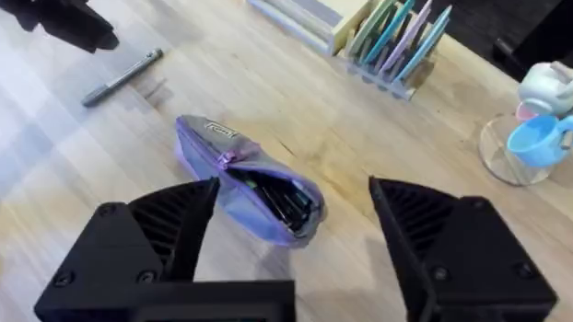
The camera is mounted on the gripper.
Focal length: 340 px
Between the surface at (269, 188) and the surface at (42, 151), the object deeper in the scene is the surface at (42, 151).
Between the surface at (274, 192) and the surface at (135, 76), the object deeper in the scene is the surface at (135, 76).
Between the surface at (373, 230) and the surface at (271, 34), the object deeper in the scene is the surface at (271, 34).
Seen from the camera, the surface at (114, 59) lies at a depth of fifty-four centimetres.
